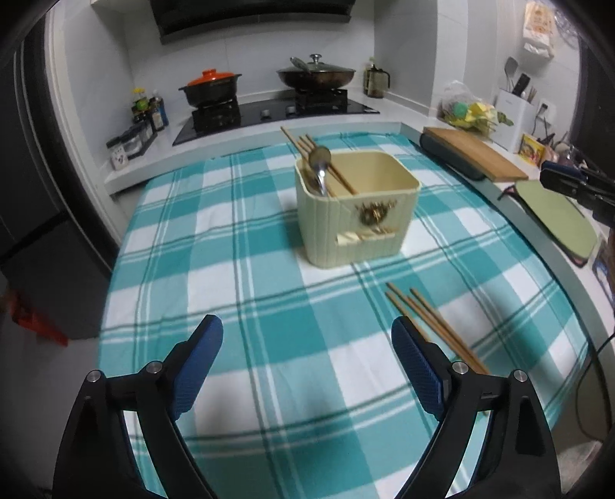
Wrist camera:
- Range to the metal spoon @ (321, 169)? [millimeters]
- approx. 327 millimeters
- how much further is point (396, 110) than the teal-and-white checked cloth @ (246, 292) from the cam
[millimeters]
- approx. 489 millimeters
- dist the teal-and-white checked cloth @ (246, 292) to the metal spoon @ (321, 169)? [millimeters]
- approx. 206 millimeters
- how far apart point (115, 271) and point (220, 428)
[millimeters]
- approx. 355 millimeters
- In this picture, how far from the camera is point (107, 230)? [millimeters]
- approx. 574 millimeters
